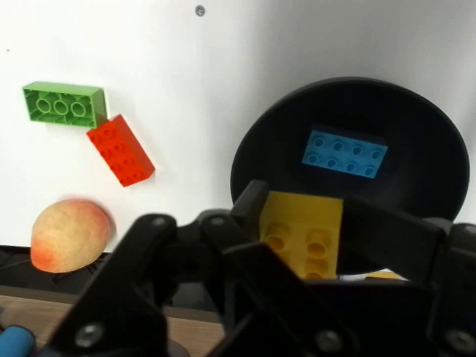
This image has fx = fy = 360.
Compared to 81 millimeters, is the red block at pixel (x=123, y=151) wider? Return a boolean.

False

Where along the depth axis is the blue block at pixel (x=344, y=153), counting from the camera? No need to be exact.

296 millimeters.

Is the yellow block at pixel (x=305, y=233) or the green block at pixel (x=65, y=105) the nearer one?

The yellow block.

